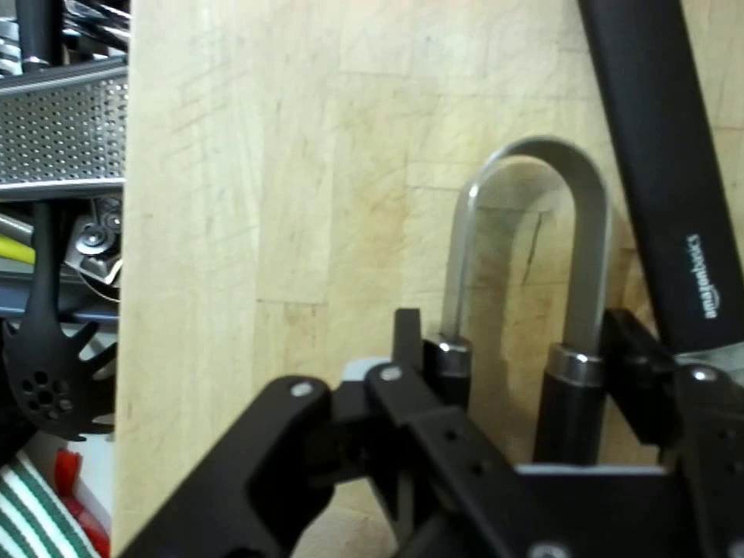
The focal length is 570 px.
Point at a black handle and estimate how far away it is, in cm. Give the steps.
Pixel: (572, 404)
Edge pixels: (538, 417), (601, 425)
Size in the image = sqrt((601 - 538)^2 + (425 - 417)^2) = 64 px
Physical size: about 1.8 cm
Depth = focal length * physical size / size in the image = 570 * 1.8 / 64 = 16.0 cm
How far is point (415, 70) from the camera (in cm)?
18.1
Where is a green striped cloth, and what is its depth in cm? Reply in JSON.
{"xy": [10, 521], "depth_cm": 34.4}
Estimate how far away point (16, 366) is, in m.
0.319
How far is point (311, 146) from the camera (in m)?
0.181
